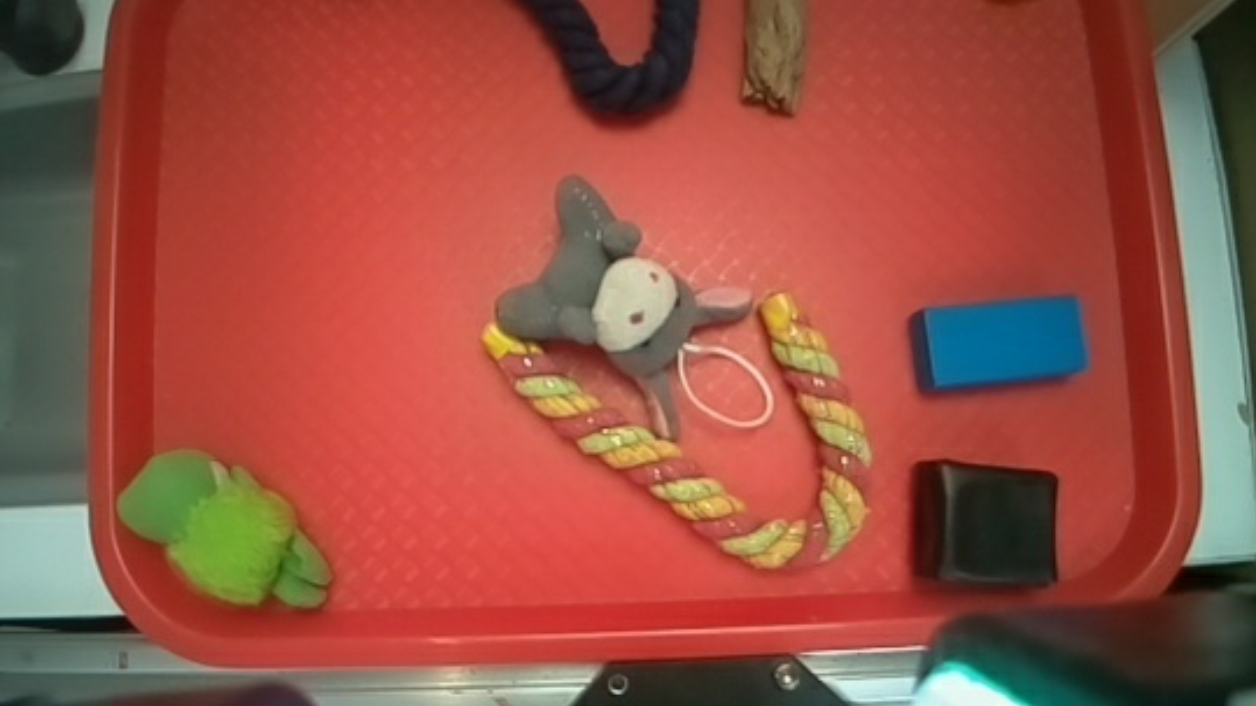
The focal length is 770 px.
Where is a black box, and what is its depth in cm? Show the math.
Position in the image: (984, 525)
Edge pixels: (985, 467), (985, 583)
Apparent size = 583 - 467 = 116 px
True size ~ 4.5 cm
Distance from the camera = focal length * true size / apparent size = 770 * 4.5 / 116 = 29.9 cm
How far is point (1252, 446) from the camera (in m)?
0.324
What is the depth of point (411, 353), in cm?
31.2
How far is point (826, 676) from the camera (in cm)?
30.2
